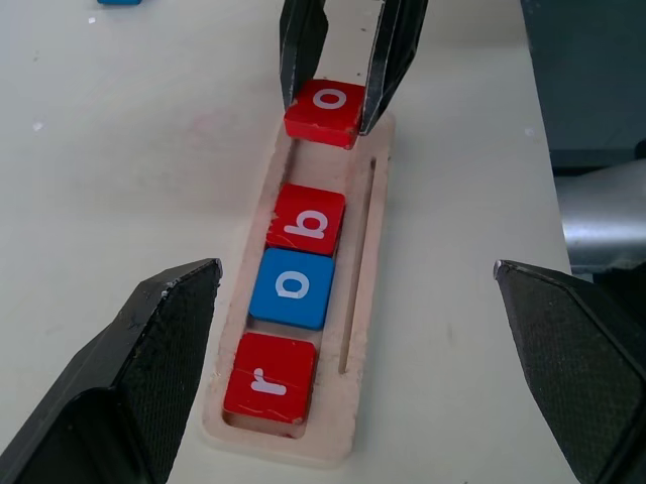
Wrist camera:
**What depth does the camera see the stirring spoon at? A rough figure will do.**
Can't see any stirring spoon.

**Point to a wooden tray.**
(366,301)

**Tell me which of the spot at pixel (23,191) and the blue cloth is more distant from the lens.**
Blue cloth not visible.

